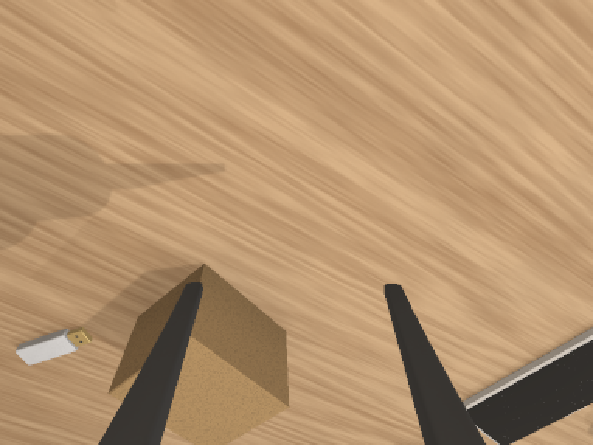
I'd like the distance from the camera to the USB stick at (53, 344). about 29.2 cm
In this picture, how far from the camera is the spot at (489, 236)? about 27.7 cm
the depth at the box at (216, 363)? about 22.8 cm
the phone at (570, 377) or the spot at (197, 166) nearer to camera the spot at (197, 166)
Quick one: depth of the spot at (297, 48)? about 21.8 cm
